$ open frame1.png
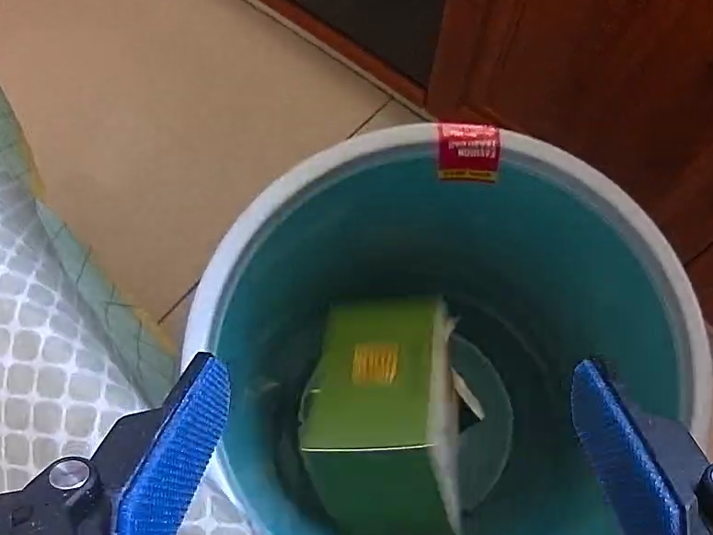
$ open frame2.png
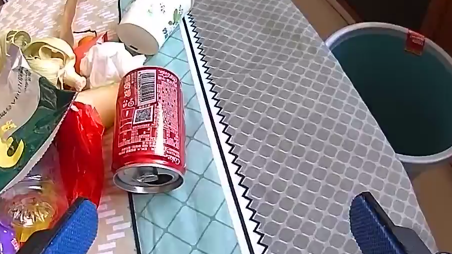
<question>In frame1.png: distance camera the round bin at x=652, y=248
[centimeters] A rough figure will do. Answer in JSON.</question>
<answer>{"value_cm": 25}</answer>
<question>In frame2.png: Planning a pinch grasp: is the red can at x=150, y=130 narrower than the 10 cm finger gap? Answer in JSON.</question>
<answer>{"value": true}</answer>
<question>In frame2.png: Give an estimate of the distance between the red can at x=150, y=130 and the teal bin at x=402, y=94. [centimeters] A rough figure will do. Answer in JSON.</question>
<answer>{"value_cm": 43}</answer>
